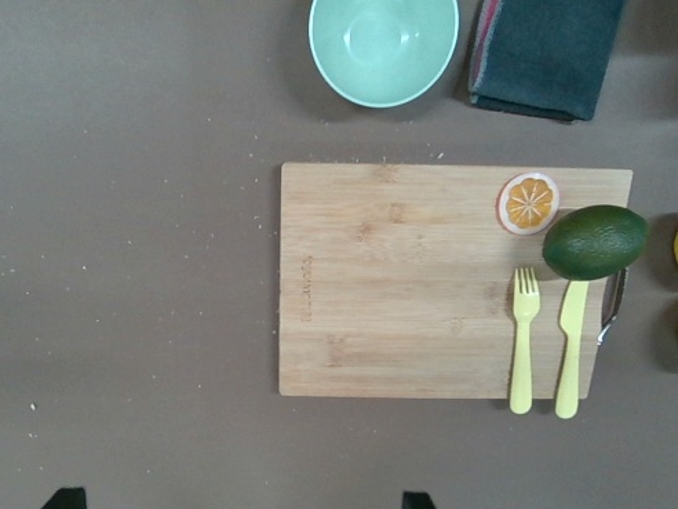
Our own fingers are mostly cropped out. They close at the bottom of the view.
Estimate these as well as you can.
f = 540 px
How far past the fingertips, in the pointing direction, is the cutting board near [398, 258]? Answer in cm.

About 36.3 centimeters.

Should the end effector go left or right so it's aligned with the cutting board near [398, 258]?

Right.

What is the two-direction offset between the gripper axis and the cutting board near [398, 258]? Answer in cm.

You'd move 12.5 centimeters to the right and 6.8 centimeters up.

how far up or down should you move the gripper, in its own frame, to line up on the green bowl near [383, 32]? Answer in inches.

In gripper coordinates, the vertical correction needed to align with the green bowl near [383, 32] is 10.4 inches up.

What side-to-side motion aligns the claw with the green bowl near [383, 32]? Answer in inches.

It's 3.9 inches to the right.

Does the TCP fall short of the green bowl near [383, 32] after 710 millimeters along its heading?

No

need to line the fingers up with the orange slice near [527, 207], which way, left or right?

Right, judging by the image.

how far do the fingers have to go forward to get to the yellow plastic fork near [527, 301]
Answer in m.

0.356 meters more.

